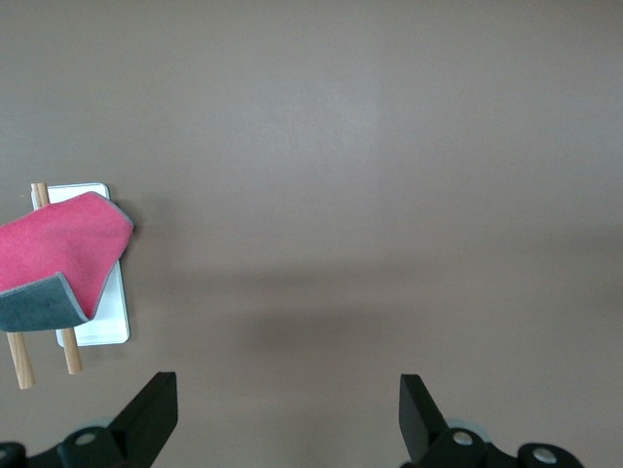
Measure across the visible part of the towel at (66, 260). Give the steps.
True span ≈ 15.3 cm
Opposite edges: (66, 201), (66, 327)
Span in pixels = 327 - 201 = 126 px
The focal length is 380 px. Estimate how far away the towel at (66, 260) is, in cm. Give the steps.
Distance = focal length × true span / span in pixels = 380 × 15.3 / 126 = 46.1 cm
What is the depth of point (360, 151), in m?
0.528
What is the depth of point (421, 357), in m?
0.580
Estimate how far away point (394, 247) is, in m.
0.551
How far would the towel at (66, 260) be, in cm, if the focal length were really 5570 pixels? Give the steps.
Distance = focal length × true span / span in pixels = 5570 × 15.3 / 126 = 676.4 cm
